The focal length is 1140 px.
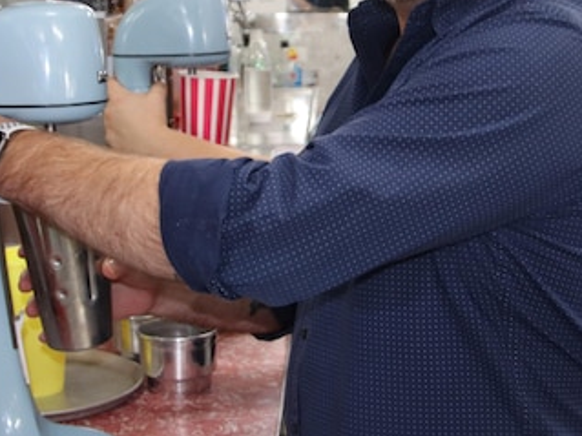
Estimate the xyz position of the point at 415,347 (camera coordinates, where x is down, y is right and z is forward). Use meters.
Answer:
(0.15, 0.14, 1.33)

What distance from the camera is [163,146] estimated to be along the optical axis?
1.68m

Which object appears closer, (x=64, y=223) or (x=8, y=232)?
(x=64, y=223)

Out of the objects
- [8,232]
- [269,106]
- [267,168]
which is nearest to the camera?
[267,168]

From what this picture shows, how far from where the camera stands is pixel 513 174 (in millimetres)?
1188

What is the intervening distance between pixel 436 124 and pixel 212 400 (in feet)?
2.12

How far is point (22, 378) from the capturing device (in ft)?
4.44

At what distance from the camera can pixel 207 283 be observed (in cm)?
116

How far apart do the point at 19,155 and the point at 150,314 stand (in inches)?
20.9

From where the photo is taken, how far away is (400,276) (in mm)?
1326

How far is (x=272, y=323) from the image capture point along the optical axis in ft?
5.47

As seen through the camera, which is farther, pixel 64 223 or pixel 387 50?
pixel 387 50

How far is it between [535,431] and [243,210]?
1.53ft

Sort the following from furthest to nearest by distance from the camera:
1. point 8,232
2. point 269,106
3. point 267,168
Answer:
point 269,106 → point 8,232 → point 267,168

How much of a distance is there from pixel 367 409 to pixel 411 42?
466 mm

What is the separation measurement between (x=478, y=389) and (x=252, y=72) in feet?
10.1

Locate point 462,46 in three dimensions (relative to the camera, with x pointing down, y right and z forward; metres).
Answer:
(-0.19, 0.19, 1.23)

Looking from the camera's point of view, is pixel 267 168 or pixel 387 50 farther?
pixel 387 50

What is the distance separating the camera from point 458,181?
1161 millimetres

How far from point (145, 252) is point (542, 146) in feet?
1.41

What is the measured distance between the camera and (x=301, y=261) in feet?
3.74

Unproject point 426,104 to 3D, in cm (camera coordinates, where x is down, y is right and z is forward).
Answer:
(-12, 14, 117)

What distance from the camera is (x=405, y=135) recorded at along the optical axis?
1.16m
